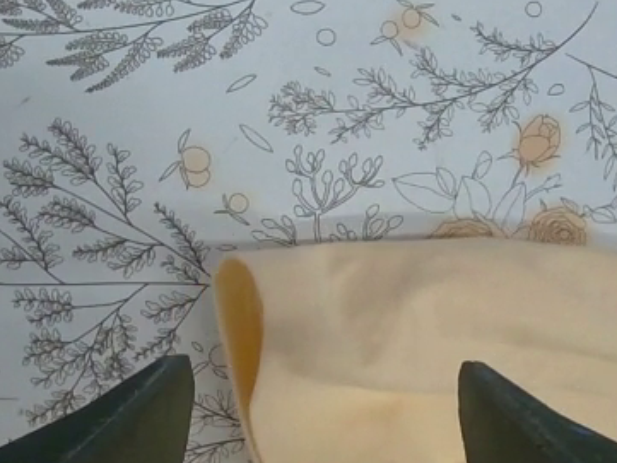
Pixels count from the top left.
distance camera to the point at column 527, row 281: 24.9 centimeters
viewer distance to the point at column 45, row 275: 22.4 centimeters
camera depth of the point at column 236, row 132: 23.2 centimeters
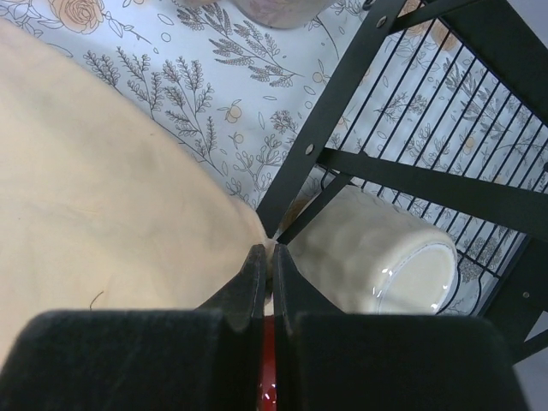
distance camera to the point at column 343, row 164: 18.5 centimeters
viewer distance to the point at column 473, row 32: 26.6 centimeters
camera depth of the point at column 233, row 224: 19.2 centimeters
